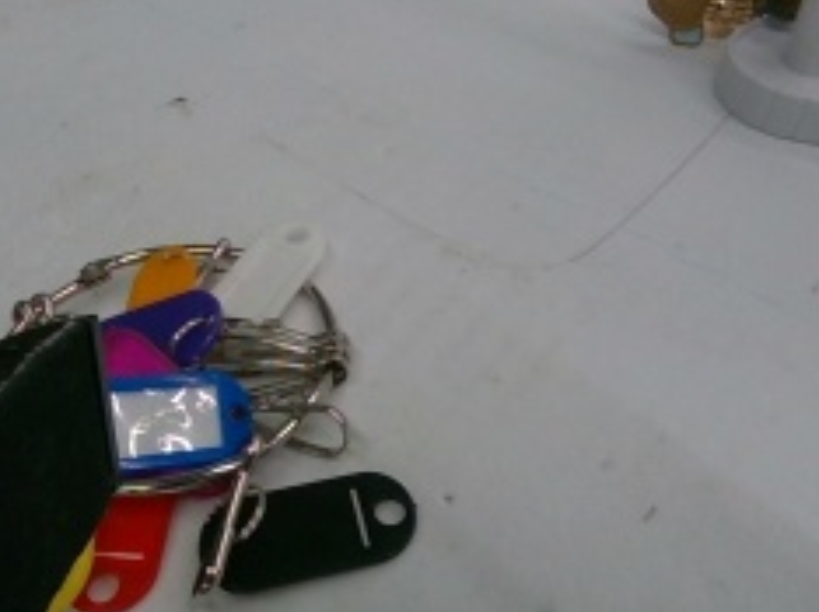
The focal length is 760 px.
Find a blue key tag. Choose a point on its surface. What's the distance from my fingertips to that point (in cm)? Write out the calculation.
Where the fingertips would meet: pixel (452, 358), depth ≈ 11.2 cm
Blue key tag: pixel (183, 414), depth ≈ 17.3 cm
Forward = object depth - fingertip depth = 17.3 - 11.2 = 6.1 cm
Right of the fingertips ≈ -5.6 cm
Down from the fingertips ≈ 1.6 cm
Straight-line distance = √(forward² + right² + down²) = √(6.1² + (-5.6)² + 1.6²) = 8.4 cm
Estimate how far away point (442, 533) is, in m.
0.169
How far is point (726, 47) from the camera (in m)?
0.266
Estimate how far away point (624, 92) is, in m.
0.276
